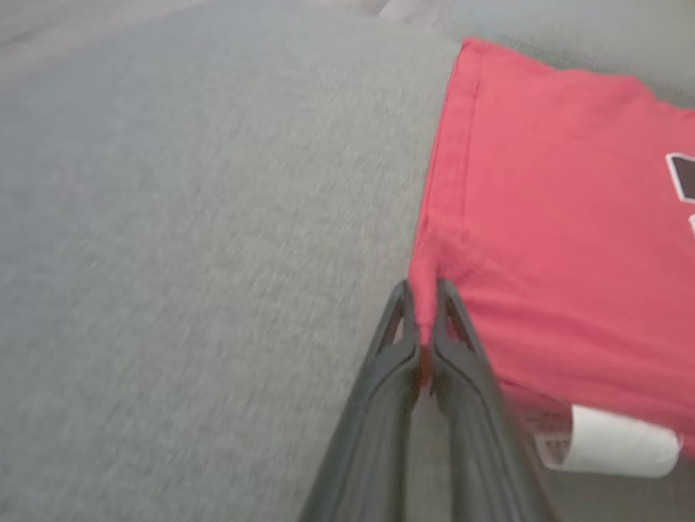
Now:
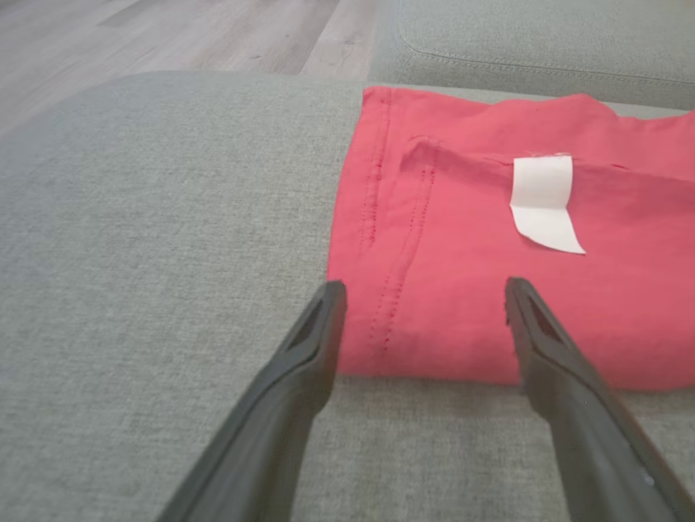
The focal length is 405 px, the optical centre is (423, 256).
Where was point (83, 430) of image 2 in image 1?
[288, 187]
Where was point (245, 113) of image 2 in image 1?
[367, 38]
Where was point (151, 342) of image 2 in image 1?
[325, 153]
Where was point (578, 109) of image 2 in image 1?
[625, 87]
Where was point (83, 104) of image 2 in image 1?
[234, 6]
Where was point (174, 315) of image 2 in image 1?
[339, 142]
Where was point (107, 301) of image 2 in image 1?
[291, 126]
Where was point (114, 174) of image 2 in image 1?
[276, 55]
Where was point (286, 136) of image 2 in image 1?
[401, 59]
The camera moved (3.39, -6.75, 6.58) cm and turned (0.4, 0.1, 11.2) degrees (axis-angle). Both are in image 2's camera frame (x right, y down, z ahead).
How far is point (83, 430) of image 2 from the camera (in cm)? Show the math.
Same point in image 1: (288, 187)
Lens distortion: too large to triangulate
Depth ≈ 11.3 cm
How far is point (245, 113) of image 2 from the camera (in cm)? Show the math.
Same point in image 1: (367, 38)
Lens distortion: small
With the camera's turn undone = (367, 38) rotated by (-0.4, -0.1, -11.2) degrees = (326, 57)
Disparity in x = 326 - 245 = 81 px
Pixels from centre = 326 - 423 = -97 px
Depth = (focal length · move right - pixels from centre · move ahead) / disparity = (405 · 3.39 - (-97) · 6.58) / 81 = (1372.95 - (-638.26)) / 81 = 2011.21 / 81 = 24.8 cm
